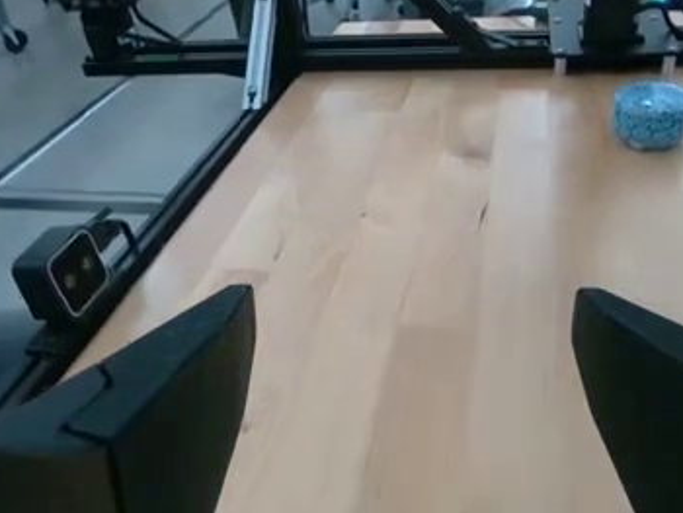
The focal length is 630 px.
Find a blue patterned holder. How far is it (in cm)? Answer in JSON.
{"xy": [652, 114], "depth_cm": 49.8}
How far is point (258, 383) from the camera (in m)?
0.344
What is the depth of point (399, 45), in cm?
73.9
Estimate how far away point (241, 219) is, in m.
0.488
